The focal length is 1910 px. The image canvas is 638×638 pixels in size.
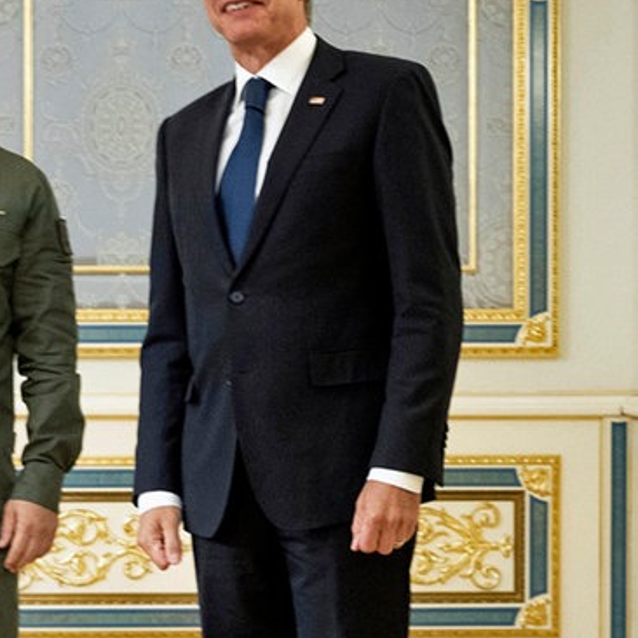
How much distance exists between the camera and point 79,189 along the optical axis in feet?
15.1

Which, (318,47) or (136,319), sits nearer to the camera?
(318,47)

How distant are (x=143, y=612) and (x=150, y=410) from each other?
2.03 m

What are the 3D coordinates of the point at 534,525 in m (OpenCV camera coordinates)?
(0.52, 0.50, 4.62)

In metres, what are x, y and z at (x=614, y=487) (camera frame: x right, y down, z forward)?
(0.71, 0.40, 4.62)

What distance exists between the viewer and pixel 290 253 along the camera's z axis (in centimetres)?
244

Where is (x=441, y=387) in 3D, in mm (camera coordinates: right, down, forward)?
(151, 85, 2367)

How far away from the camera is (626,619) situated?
4590 millimetres

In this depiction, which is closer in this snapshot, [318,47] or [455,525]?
[318,47]

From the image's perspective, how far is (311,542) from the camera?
95.1 inches

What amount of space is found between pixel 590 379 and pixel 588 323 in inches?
5.3

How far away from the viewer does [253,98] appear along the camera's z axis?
8.30 ft

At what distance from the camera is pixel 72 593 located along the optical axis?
4.55 metres

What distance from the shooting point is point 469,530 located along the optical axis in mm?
4608

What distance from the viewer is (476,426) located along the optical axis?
463cm

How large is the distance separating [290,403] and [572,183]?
2.40 m

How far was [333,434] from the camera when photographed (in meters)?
2.41

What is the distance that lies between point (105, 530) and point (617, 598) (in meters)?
1.24

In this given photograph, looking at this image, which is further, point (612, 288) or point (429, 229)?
point (612, 288)

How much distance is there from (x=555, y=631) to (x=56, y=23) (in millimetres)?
1888

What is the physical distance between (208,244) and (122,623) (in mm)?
2219
